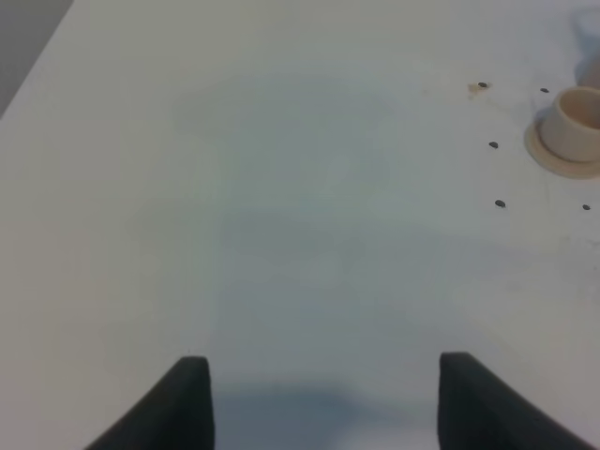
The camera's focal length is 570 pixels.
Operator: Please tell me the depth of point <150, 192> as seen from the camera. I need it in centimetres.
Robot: 41.7 centimetres
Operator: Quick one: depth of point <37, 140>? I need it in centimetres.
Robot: 44.0 centimetres
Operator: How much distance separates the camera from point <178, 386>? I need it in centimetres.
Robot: 10.4 centimetres
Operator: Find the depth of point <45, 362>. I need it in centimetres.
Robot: 33.6 centimetres
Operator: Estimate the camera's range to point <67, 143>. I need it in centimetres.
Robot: 43.9 centimetres
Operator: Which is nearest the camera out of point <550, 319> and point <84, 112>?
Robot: point <550, 319>
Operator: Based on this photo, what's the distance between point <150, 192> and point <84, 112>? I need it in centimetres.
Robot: 10.3 centimetres
